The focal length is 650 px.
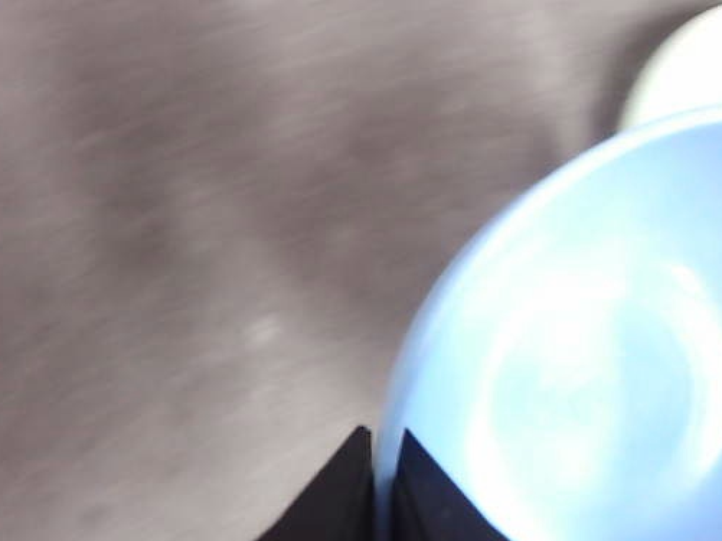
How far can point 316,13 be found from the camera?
285 millimetres

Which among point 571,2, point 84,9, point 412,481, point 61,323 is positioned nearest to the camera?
point 412,481

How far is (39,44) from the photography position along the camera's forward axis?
0.259 metres

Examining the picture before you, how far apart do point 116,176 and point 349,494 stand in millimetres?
199

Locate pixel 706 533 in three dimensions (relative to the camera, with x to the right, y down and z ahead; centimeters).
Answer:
(8.3, 6.3, 15.3)

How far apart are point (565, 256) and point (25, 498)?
203mm

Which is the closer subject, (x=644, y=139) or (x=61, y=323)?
(x=644, y=139)

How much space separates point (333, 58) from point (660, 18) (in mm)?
167

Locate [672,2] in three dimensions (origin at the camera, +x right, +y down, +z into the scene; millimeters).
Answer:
(155, -133, 326)

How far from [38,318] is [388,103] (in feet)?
0.534

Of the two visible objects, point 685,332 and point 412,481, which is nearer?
point 412,481

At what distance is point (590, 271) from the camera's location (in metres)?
0.147

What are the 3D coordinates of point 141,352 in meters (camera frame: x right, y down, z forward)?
(-0.082, 0.031, 0.247)

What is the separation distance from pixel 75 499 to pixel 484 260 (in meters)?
0.197

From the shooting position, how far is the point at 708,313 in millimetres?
152

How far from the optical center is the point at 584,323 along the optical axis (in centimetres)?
15.2

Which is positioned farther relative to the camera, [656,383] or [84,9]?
[84,9]

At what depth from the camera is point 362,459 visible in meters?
0.105

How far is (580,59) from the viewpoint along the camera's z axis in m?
0.309

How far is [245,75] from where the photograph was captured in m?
0.274

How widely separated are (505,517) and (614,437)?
0.109 feet

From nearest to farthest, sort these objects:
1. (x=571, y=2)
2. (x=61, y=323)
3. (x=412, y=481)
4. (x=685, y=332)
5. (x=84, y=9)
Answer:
1. (x=412, y=481)
2. (x=685, y=332)
3. (x=61, y=323)
4. (x=84, y=9)
5. (x=571, y=2)

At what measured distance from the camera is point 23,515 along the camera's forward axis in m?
0.231
